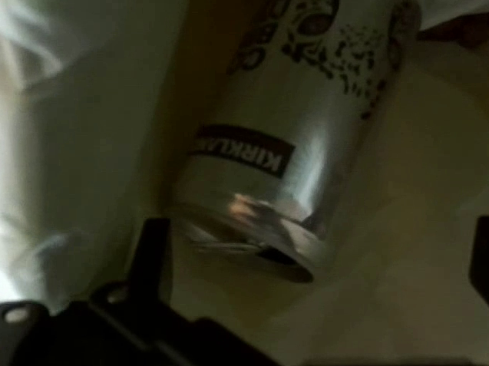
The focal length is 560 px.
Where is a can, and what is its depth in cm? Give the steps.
Location: (337, 21)
Opposite edges: (232, 61), (372, 114)
Span in the image = sqrt((372 - 232)**2 + (114 - 61)**2) = 150 px
Real span ~ 4.8 cm
Distance = focal length * real span / span in the image = 560 * 4.8 / 150 = 17.9 cm
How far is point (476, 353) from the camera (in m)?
0.170
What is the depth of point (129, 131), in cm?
12.4
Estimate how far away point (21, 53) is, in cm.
8.5
